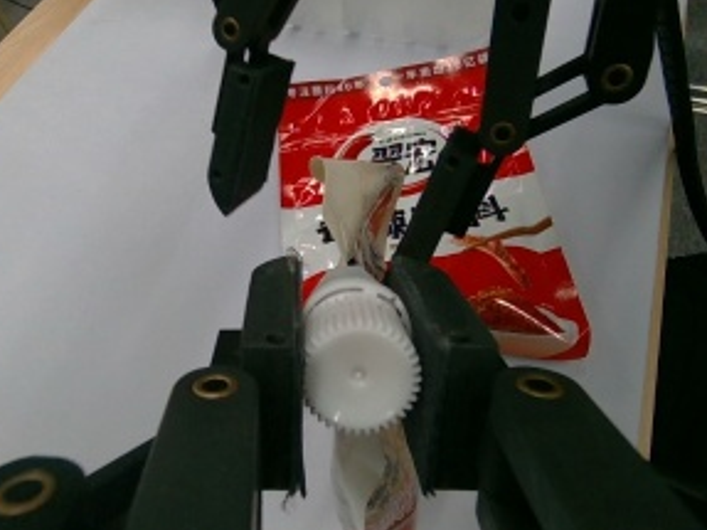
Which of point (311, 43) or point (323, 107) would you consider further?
point (311, 43)

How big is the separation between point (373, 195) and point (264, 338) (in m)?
0.038

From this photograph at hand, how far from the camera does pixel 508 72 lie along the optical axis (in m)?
0.115

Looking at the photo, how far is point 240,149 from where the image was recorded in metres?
0.141

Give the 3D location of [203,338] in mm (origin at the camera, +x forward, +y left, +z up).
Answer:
(296, 86, -42)

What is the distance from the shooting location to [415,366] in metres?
0.082

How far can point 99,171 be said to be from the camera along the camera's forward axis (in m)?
0.369

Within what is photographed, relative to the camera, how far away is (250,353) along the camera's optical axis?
0.075 meters

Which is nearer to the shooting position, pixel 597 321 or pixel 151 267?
pixel 597 321

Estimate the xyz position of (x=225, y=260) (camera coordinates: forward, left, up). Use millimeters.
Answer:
(324, 79, 3)

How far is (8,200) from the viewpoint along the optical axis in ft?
1.175

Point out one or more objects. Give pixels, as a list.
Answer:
- spouted pouch (370, 467)

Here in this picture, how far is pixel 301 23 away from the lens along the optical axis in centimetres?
43.7

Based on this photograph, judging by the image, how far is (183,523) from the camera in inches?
1.90

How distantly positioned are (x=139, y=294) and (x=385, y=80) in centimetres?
22.2

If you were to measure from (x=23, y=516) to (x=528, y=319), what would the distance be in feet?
0.831

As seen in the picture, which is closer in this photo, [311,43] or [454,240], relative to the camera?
[454,240]

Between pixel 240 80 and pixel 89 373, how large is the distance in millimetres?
232
